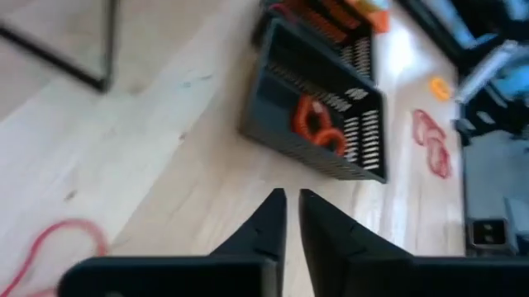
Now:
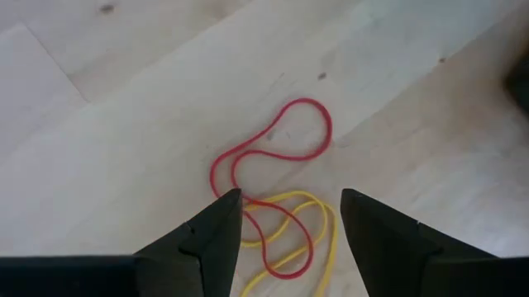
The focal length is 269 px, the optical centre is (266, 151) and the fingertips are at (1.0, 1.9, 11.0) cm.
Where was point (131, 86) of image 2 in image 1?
out of view
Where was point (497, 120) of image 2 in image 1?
[248, 158]
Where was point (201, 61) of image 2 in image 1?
out of view
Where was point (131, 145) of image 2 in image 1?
out of view
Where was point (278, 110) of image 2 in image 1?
[30, 246]
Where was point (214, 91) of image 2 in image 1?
out of view
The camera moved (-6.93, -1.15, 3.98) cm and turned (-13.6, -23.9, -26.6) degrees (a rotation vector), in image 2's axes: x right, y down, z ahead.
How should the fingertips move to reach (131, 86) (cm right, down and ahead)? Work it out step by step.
Same point in image 1: out of view, so can't triangulate
Depth ~ 13.6 cm
Right of the camera = (x - centre x) * depth / focal length = (131 - 266) * 13.6 / 269 = -6.8 cm
Down from the camera = (y - centre y) * depth / focal length = (86 - 151) * 13.6 / 269 = -3.3 cm
Offset = (right, down, depth) - fingertips = (-6.8, -3.3, 13.6) - (1.0, 1.9, 11.0) = (-7.8, -5.2, 2.6) cm
Between the fingers? no
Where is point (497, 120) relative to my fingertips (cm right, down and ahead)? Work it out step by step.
Same point in image 1: (248, 158)
Lens distortion: small
With the camera's turn undone = (248, 158) rotated by (13.6, 23.9, 26.6) degrees = (376, 111)
Parallax in x = 376 - 497 = -121 px
Pixels from centre = 376 - 266 = 110 px
Depth = (focal length * move right - pixels from centre * move ahead) / parallax = (269 * (-6.93) - 110 * 3.98) / (-121) = (-1864.17 - 437.8) / (-121) = -2301.97 / (-121) = 19.0 cm
Right of the camera ~ 16.5 cm
Down from the camera ~ -2.2 cm
Offset = (right, down, depth) - fingertips = (16.5, -2.2, 19.0) - (1.0, 1.9, 11.0) = (15.5, -4.1, 8.0) cm
Between the fingers? no
